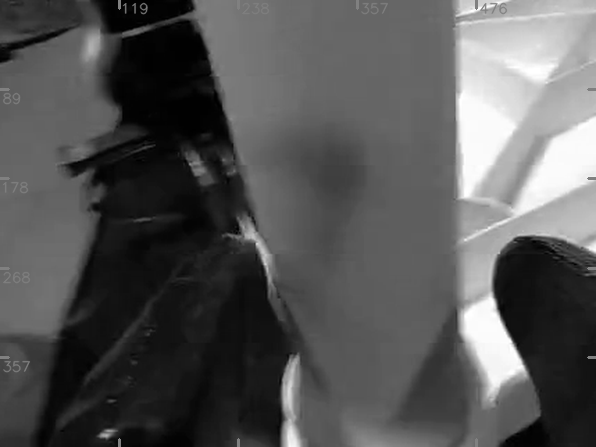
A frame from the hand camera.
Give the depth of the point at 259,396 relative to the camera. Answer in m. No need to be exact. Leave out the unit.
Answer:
0.20
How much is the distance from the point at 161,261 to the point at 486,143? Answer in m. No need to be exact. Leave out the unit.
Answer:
0.17
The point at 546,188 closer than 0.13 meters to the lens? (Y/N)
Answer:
N
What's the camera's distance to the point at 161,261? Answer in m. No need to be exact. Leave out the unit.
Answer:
0.27
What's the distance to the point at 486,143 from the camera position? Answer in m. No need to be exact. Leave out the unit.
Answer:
0.26
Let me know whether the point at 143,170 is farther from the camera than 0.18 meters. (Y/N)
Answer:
Y
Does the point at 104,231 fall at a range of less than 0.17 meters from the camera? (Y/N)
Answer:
N
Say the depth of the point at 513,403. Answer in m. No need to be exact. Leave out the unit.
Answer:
0.17
